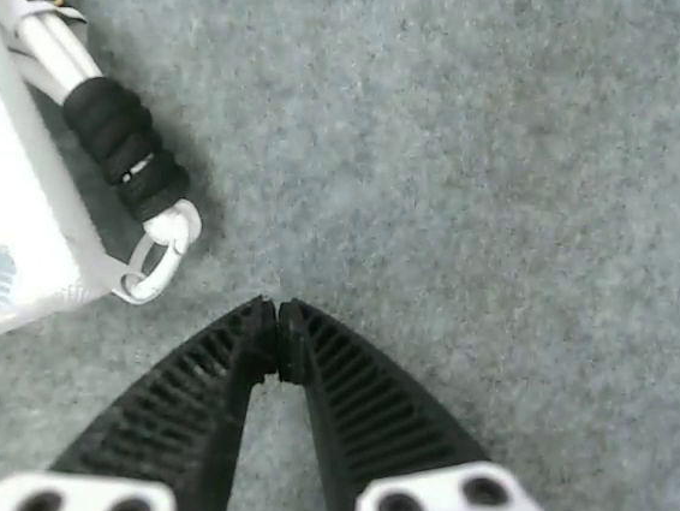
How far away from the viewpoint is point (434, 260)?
141 mm

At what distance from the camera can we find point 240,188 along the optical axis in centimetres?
13.5

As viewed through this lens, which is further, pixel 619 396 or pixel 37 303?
pixel 619 396

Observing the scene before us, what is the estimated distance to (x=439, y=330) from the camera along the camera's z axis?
141 millimetres

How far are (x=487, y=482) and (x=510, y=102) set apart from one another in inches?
3.96

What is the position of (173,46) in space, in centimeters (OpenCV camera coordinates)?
(-4.1, -5.2, 13.3)

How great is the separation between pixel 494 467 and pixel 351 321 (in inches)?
2.45

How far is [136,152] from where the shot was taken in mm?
118

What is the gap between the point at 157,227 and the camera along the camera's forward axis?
0.404ft

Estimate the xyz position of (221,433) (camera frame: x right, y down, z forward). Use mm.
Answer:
(-19, 29, 88)

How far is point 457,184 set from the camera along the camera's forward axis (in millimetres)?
142

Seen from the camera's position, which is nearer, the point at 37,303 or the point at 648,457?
the point at 37,303

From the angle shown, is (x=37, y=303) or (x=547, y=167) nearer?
(x=37, y=303)

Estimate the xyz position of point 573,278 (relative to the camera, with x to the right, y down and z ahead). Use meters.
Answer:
(0.060, 0.006, 0.145)

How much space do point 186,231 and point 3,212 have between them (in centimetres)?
3.6

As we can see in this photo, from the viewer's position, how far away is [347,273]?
0.453ft

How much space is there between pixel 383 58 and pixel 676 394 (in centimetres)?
11.6

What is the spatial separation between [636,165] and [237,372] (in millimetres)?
117

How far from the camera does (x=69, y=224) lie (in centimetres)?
10.9

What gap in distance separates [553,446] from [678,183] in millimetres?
77

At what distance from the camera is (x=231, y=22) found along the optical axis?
136mm
